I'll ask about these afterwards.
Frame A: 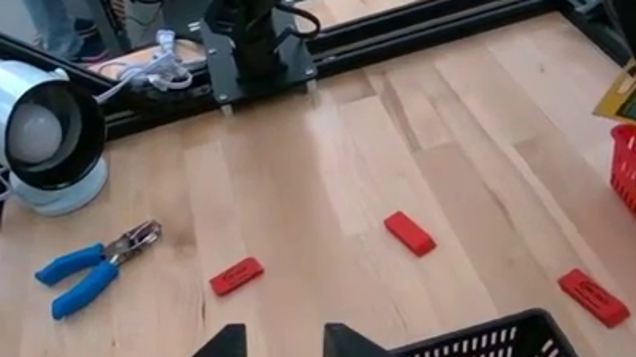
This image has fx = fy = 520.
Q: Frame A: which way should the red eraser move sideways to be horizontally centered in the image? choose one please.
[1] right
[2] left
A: [2] left
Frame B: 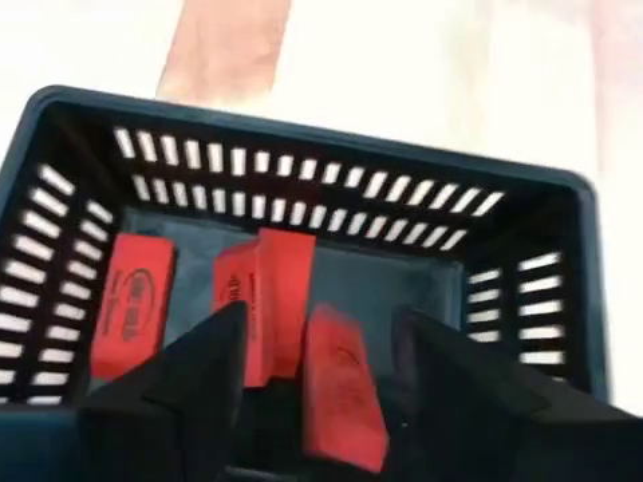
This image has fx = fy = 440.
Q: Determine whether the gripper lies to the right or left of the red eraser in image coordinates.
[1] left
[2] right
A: [2] right
